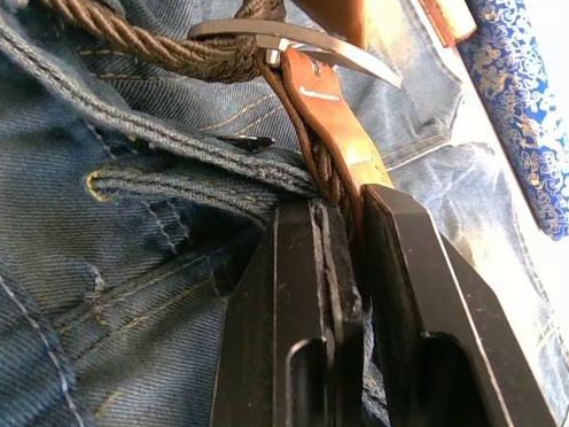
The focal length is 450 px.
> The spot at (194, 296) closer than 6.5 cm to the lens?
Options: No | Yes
No
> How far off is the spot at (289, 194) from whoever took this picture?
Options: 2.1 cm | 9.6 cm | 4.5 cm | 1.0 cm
9.6 cm
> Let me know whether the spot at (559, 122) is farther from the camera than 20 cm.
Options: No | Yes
Yes
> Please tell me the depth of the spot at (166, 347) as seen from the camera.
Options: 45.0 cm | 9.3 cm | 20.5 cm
9.3 cm
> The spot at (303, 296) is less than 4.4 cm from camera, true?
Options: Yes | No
No
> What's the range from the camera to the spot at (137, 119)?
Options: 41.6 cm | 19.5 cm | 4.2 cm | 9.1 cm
9.1 cm
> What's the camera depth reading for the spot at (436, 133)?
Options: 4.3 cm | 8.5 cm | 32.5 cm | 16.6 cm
32.5 cm
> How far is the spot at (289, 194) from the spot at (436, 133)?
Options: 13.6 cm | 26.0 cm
26.0 cm
